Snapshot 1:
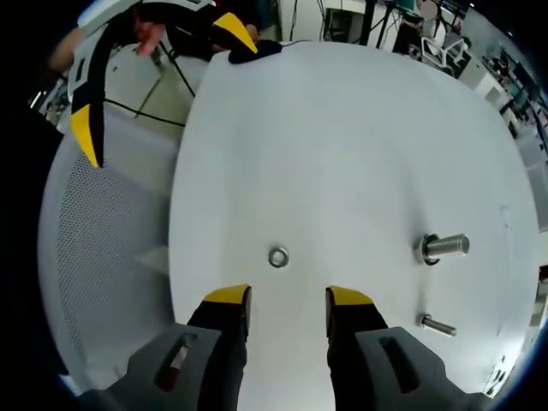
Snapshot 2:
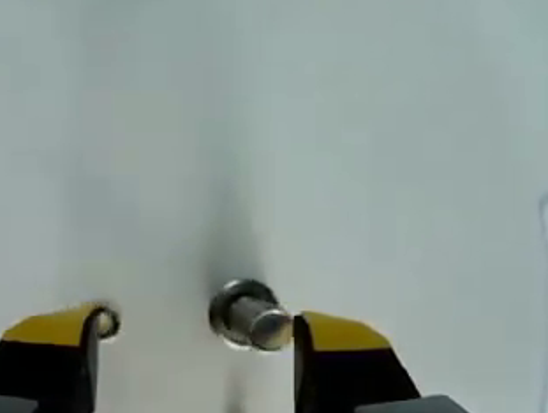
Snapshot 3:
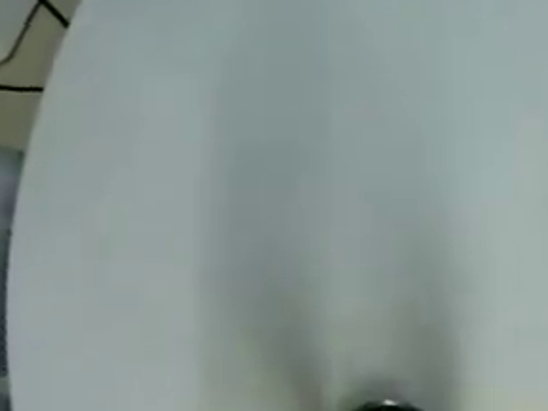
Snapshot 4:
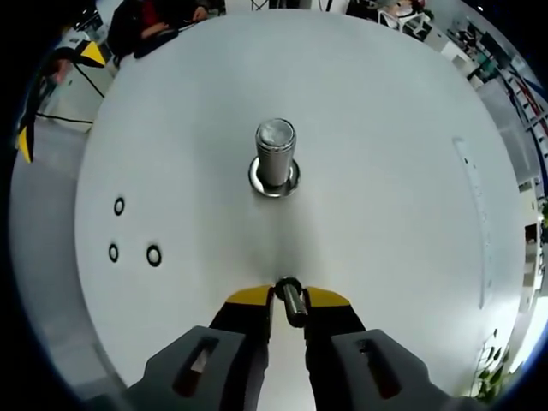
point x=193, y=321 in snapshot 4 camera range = 11.5 cm
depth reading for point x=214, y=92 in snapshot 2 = 21.2 cm
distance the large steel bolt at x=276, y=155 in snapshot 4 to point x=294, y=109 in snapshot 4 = 10.5 cm
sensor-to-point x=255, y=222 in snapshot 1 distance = 17.4 cm
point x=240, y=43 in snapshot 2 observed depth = 22.3 cm
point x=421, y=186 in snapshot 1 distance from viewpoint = 17.0 cm
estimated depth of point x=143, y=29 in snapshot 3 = 20.0 cm
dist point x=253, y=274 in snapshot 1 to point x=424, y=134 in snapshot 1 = 29.8 cm
